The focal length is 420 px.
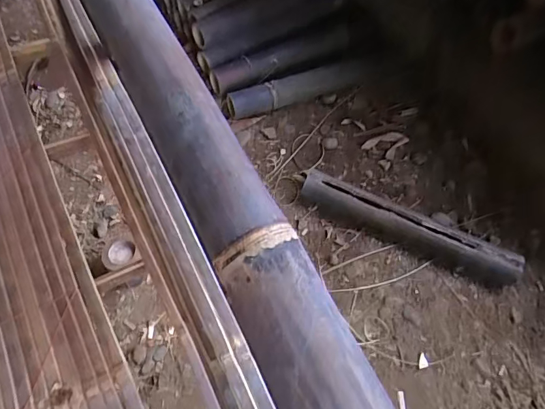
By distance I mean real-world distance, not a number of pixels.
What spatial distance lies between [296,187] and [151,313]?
407 mm

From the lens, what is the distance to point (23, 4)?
1.060m

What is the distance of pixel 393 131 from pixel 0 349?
90.6 cm

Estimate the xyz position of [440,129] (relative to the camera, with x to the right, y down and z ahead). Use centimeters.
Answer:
(40.2, -17.9, 104.6)

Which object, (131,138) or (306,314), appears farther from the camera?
(131,138)

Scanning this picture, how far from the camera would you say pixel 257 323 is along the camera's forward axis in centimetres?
32.1

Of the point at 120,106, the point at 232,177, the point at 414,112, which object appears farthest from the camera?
the point at 414,112

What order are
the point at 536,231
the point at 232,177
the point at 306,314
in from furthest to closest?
1. the point at 536,231
2. the point at 232,177
3. the point at 306,314

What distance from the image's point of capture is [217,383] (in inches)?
17.20

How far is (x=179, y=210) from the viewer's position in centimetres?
48.7

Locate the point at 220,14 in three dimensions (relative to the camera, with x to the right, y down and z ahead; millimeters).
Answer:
(-128, -469, 1037)

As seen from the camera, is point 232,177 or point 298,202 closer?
point 232,177

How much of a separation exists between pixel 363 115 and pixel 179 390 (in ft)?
2.537

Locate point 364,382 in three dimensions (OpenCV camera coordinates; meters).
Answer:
(0.062, 0.122, 0.294)

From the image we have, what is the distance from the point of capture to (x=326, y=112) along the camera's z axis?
1.084 m

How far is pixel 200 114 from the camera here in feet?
1.233

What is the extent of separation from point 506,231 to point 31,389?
2.988 feet

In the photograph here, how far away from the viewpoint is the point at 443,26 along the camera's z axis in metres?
1.101

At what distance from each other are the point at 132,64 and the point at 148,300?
516mm

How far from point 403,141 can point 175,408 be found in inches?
29.79

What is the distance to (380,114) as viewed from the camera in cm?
110.7

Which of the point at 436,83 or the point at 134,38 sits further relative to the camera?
the point at 436,83

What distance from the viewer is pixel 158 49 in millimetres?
408
